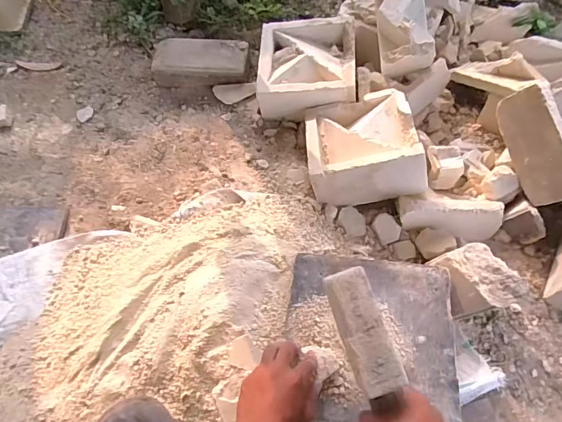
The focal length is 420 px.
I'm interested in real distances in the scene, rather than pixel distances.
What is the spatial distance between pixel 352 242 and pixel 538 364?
1.140 ft

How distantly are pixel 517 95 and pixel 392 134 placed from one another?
214 mm

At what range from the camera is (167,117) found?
0.924 meters

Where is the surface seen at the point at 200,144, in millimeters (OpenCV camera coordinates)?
(-168, -139, 885)

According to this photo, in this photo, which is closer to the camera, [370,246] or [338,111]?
[370,246]

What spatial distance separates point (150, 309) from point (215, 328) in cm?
11.2

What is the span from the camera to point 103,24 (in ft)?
3.552

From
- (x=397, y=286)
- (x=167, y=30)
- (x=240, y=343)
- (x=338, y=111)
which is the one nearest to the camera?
(x=240, y=343)

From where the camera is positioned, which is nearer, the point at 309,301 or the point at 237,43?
the point at 309,301

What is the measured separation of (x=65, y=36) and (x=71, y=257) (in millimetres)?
650

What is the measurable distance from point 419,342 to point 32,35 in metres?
1.160

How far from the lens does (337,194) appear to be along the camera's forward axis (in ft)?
2.509

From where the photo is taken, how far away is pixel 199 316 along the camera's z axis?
2.032ft

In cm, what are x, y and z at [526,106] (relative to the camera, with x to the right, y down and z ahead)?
(41.5, -17.6, 70.7)

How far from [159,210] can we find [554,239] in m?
0.738

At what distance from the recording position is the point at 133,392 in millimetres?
581

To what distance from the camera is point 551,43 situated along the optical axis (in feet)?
2.875

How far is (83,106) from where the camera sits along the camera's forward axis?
94.8 cm

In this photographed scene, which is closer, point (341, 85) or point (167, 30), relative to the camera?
point (341, 85)

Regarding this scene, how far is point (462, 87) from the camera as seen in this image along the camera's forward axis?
36.33 inches

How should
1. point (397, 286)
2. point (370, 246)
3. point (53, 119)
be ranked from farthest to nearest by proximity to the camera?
1. point (53, 119)
2. point (370, 246)
3. point (397, 286)

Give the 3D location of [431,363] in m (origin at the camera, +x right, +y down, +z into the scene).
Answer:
(0.211, 0.214, 0.589)

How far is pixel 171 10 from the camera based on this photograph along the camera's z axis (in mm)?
1046
